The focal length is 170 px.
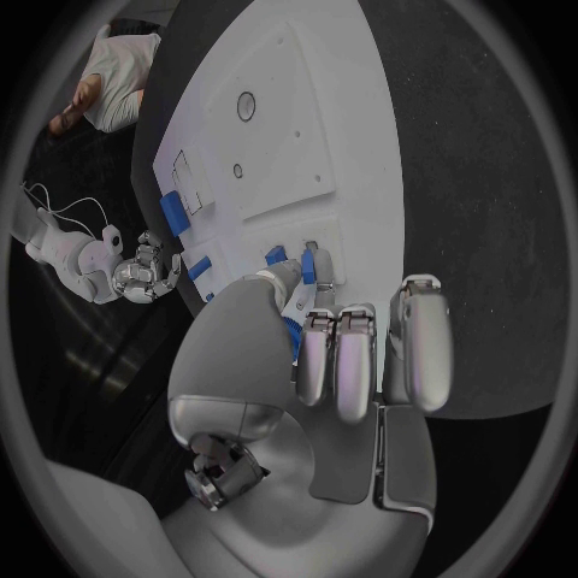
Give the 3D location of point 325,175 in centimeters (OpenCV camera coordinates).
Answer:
(2.5, -6.6, 10.5)

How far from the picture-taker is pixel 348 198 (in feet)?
0.37

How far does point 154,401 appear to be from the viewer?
0.74 m

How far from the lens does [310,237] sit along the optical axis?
0.451ft

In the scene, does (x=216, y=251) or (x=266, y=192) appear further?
(x=216, y=251)

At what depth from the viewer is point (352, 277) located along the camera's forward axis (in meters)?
0.14

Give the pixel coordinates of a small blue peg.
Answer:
(308, 267)

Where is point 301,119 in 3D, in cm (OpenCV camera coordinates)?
(0.7, -9.7, 9.2)

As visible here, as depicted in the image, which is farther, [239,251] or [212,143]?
[239,251]

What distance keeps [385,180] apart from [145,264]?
34.4cm

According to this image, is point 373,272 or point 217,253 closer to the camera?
point 373,272

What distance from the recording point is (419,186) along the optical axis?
0.08 metres

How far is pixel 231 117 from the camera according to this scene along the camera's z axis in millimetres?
112

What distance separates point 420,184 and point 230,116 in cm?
16.5

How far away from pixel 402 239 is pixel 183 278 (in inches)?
19.32

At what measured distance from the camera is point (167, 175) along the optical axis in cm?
21.3

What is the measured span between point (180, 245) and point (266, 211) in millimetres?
282

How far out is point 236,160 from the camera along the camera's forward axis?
0.438ft
